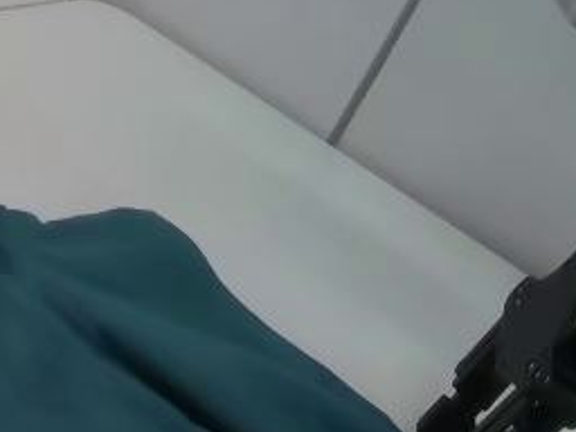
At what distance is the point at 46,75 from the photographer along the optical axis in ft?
2.369

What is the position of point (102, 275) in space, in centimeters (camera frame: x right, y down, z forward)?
(-7.4, 2.3, 56.4)

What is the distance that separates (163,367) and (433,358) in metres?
0.180

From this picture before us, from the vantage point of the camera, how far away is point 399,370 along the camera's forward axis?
2.063 ft

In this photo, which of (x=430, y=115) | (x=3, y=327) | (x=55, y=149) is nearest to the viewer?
(x=3, y=327)

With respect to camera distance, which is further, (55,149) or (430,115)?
(430,115)

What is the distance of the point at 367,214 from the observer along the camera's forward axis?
774 mm

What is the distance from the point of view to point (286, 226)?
2.322ft

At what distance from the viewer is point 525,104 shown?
0.800m

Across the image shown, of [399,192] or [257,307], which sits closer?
[257,307]

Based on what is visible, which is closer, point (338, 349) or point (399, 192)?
point (338, 349)

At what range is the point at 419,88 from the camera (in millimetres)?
821

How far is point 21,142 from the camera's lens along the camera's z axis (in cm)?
64.2

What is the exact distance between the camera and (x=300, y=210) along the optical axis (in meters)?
0.733

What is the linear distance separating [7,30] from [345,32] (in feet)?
0.661

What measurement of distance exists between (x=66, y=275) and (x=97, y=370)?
0.056m

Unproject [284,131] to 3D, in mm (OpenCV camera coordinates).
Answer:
(-2, -51, 823)

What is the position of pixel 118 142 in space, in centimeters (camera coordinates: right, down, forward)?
(-8.5, -3.7, 69.4)

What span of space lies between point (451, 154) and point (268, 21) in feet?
0.461

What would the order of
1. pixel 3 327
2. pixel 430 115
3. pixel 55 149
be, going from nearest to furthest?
pixel 3 327
pixel 55 149
pixel 430 115

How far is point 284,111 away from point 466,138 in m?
0.117

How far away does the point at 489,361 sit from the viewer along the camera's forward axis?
1.737 ft

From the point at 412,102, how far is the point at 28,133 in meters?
0.262
